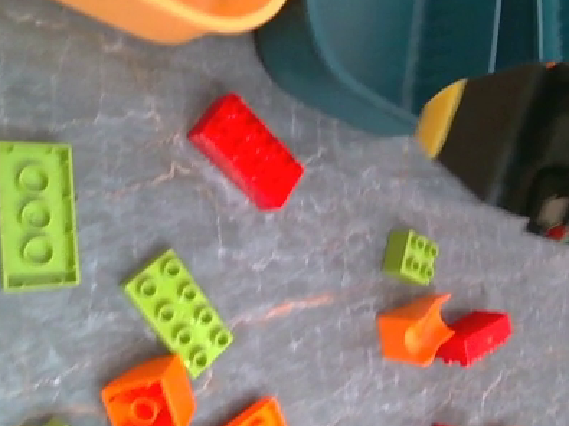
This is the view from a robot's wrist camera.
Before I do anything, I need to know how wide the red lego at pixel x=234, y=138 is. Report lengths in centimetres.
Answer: About 3.4 cm across.
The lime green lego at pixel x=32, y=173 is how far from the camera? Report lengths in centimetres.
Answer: It's about 25.0 cm away.
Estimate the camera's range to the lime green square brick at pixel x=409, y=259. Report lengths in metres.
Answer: Roughly 0.395 m from the viewpoint.
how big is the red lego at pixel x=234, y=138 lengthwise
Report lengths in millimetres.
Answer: Looks like 65 mm.
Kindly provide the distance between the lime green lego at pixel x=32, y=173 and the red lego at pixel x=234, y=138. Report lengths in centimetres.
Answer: approx 10.3 cm
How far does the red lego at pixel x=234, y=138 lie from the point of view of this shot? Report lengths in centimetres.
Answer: The red lego at pixel x=234, y=138 sits about 30.7 cm away.
